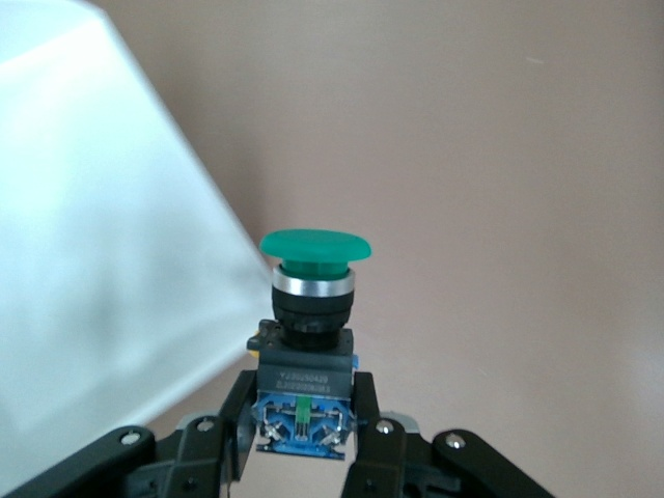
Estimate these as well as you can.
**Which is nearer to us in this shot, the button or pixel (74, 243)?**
The button

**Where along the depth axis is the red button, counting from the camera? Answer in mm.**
Not in the image

